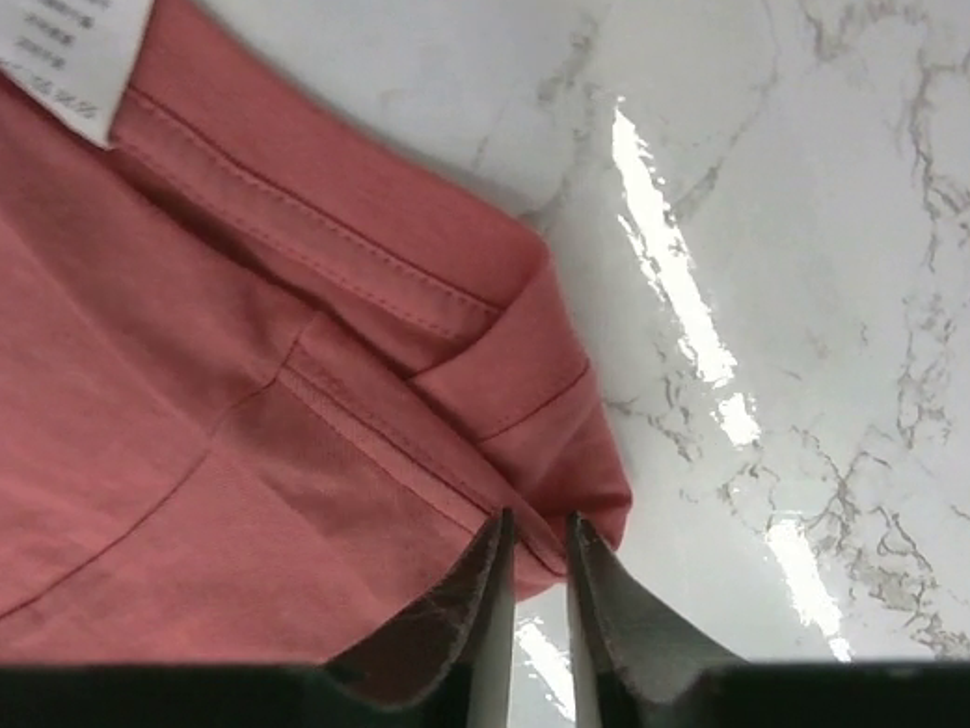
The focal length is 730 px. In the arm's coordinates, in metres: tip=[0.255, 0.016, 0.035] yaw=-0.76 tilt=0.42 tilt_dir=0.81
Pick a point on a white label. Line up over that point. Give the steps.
White label: at (64, 40)
Spot straight below the gripper: (538, 491)
Error right in the image ≈ -0.080 m
Error up in the image ≈ 0.090 m
Image right, in the arm's axes = (cos(yaw), sin(yaw)) = (cos(-0.76), sin(-0.76)) = (0.725, -0.689)
Image up, in the arm's axes = (-sin(yaw), cos(yaw)) = (0.689, 0.725)
Move = error right · image right + error up · image up = -0.080 · (0.725, -0.689) + 0.090 · (0.689, 0.725) = (0.004, 0.120) m
Target = tip + move = (0.255, 0.016) + (0.004, 0.120) = (0.259, 0.136) m
Distance to move = √(0.004² + 0.120²) = 0.120 m
Lined up before the move (within 0.02 m)? 0.120 ≥ 0.02, so no
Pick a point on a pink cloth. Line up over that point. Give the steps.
Pink cloth: at (267, 364)
Spot straight below the gripper: (538, 491)
Error right in the image ≈ -0.056 m
Error up in the image ≈ 0.031 m
Image right, in the arm's axes = (cos(yaw), sin(yaw)) = (cos(-0.76), sin(-0.76)) = (0.725, -0.689)
Image up, in the arm's axes = (-sin(yaw), cos(yaw)) = (0.689, 0.725)
Move = error right · image right + error up · image up = -0.056 · (0.725, -0.689) + 0.031 · (0.689, 0.725) = (-0.019, 0.061) m
Target = tip + move = (0.255, 0.016) + (-0.019, 0.061) = (0.236, 0.077) m
Distance to move = √((-0.019)² + 0.061²) = 0.064 m
Lined up before the move (within 0.02 m)? 0.064 ≥ 0.02, so no
